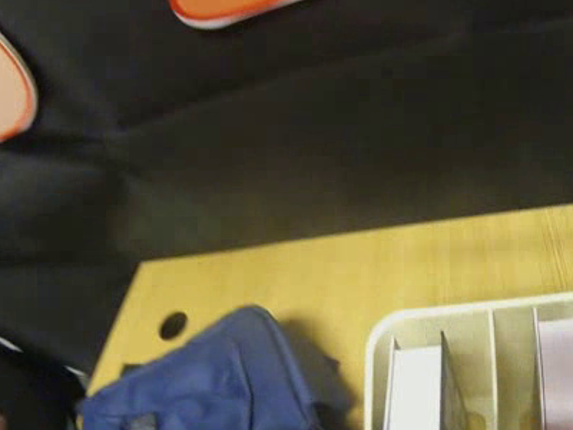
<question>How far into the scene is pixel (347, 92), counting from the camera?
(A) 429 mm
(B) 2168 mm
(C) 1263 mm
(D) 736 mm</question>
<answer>(A) 429 mm</answer>
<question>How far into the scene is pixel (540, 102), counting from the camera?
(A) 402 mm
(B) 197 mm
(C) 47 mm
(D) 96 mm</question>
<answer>(A) 402 mm</answer>
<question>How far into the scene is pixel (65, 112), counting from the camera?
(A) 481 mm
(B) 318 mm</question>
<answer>(A) 481 mm</answer>
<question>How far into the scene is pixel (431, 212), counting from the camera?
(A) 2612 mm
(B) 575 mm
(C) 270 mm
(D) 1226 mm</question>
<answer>(B) 575 mm</answer>
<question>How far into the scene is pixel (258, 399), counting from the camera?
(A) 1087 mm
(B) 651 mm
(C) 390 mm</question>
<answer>(C) 390 mm</answer>
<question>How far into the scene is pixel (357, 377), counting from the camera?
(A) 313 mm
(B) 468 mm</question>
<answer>(B) 468 mm</answer>
